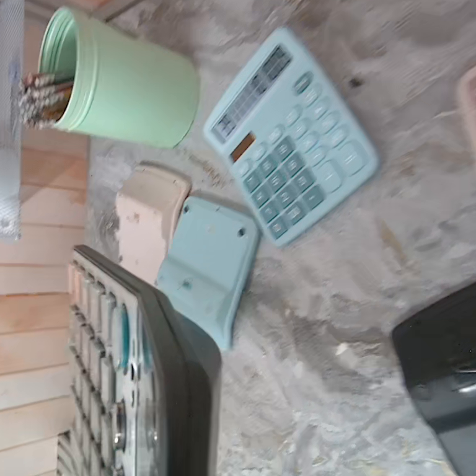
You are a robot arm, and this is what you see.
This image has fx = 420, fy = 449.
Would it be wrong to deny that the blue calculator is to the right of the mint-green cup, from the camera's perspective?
yes
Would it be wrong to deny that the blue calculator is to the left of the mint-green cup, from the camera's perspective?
no
